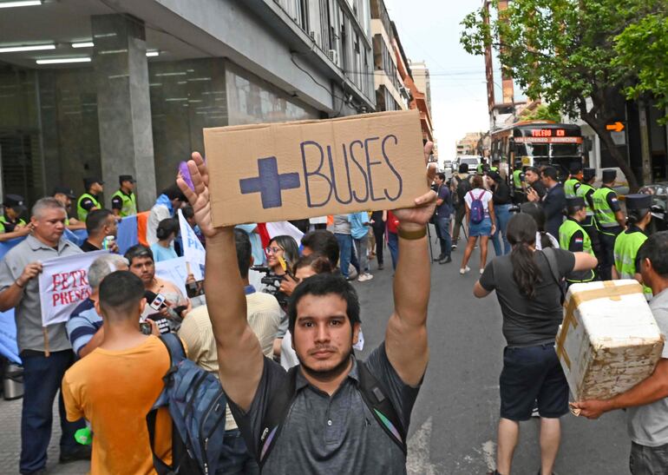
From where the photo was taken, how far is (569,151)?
86.4ft

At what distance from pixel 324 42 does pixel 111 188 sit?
15284mm

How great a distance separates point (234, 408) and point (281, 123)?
3.30ft

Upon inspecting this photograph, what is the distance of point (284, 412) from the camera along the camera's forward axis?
2.30m

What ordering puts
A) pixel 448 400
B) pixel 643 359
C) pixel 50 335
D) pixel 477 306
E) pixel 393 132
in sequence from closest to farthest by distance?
1. pixel 393 132
2. pixel 643 359
3. pixel 50 335
4. pixel 448 400
5. pixel 477 306

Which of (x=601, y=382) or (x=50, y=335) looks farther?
(x=50, y=335)

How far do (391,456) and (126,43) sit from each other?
1015cm

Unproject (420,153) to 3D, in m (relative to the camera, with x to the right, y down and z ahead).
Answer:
(0.29, -0.28, 2.28)

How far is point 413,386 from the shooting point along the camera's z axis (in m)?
2.40

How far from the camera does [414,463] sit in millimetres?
5102

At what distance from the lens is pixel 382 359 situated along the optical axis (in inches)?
97.4

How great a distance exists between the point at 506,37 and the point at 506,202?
1307cm

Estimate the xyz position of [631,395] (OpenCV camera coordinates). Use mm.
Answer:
(1332, 708, 3023)

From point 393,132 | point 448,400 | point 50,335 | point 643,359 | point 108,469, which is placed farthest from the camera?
point 448,400

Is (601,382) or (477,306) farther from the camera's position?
(477,306)

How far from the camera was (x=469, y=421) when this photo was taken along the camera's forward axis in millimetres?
5820

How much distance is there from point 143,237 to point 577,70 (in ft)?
63.7

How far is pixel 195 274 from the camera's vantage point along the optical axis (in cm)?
551

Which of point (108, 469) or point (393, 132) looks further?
point (108, 469)

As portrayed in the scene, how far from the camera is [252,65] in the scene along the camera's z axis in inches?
645

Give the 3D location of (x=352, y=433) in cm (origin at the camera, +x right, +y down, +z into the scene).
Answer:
(6, 65, 225)

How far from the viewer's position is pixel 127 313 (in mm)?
3428

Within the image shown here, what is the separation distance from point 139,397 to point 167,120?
12602 mm
